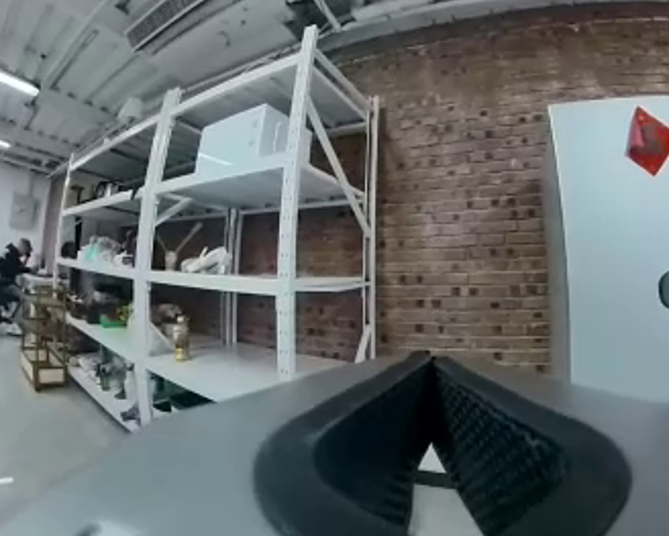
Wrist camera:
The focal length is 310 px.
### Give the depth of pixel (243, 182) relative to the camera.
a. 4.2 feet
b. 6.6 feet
a

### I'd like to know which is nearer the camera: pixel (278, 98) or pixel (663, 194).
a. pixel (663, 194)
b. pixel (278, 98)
a

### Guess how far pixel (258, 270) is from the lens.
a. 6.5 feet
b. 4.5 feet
a

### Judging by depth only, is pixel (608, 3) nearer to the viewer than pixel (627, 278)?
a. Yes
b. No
b

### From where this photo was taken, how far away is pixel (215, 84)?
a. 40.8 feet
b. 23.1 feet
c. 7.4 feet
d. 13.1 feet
c

